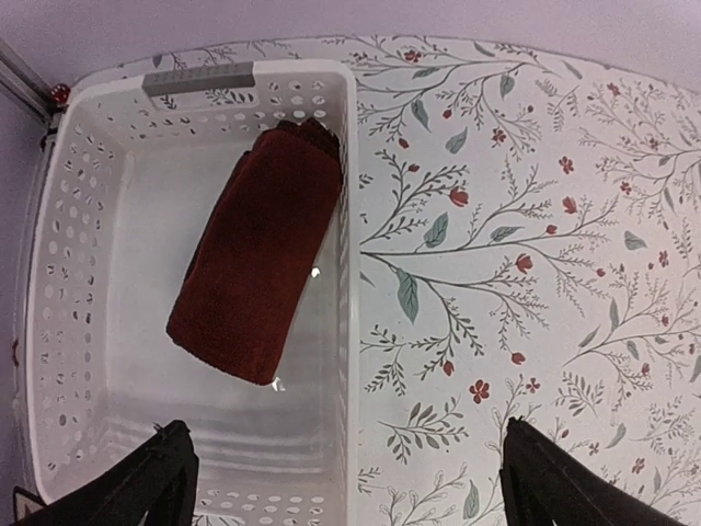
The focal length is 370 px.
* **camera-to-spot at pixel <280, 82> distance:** 222 millimeters
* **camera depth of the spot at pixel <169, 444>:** 79 millimeters
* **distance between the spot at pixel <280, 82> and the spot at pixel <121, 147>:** 162 millimeters
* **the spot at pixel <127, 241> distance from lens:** 269 millimeters
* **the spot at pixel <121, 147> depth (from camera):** 273 millimeters
